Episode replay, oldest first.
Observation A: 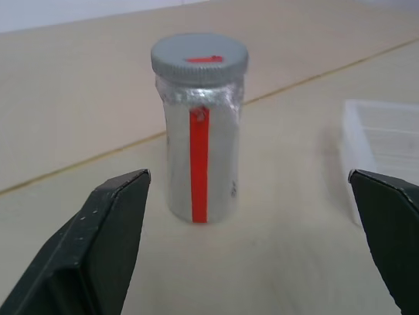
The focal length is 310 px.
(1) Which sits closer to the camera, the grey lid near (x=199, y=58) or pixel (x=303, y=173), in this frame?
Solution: grey lid near (x=199, y=58)
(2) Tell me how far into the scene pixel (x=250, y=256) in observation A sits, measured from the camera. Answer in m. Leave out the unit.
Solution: 0.170
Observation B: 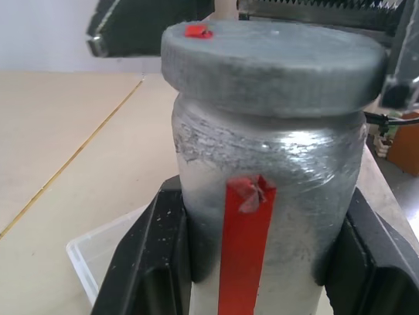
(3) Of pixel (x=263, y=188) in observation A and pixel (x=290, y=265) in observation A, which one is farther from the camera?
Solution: pixel (x=263, y=188) in observation A
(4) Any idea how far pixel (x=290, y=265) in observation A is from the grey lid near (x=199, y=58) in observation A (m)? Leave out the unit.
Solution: 0.120
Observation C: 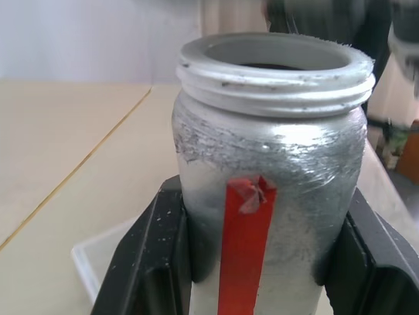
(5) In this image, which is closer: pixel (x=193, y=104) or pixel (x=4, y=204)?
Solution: pixel (x=193, y=104)
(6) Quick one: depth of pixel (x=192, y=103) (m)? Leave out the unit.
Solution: 0.061
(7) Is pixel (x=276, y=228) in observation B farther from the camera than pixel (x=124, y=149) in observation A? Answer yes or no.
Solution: No.
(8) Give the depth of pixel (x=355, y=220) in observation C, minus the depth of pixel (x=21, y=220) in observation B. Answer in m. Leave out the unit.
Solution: -0.235
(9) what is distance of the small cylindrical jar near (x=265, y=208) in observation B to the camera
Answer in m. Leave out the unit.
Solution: 0.059
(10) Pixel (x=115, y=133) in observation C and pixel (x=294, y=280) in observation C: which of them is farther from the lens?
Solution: pixel (x=115, y=133) in observation C
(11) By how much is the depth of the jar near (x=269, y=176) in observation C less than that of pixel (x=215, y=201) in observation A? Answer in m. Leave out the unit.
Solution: 0.131
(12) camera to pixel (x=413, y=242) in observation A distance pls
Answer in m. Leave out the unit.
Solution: 0.068
